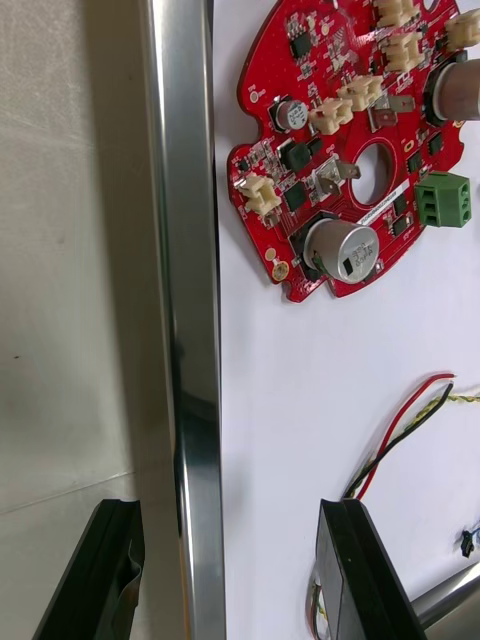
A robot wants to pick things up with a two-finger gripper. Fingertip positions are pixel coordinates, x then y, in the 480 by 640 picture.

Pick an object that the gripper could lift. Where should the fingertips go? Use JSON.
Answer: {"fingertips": [[303, 302], [357, 179]]}

